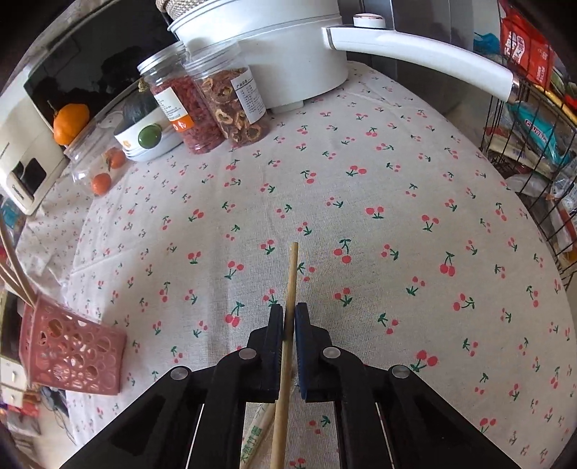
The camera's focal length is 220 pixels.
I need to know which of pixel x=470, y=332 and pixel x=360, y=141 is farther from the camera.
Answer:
Pixel x=360, y=141, by depth.
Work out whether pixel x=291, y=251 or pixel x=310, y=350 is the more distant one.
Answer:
Pixel x=291, y=251 is farther.
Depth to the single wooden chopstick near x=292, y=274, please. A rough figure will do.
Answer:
Its depth is about 14 centimetres.
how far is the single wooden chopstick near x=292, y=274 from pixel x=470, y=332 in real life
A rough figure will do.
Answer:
Roughly 13 centimetres.
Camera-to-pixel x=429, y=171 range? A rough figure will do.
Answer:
It's about 16 centimetres away.
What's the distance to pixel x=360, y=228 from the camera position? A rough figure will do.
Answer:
The depth is 15 centimetres.
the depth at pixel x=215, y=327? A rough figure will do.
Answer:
Looks like 14 centimetres.
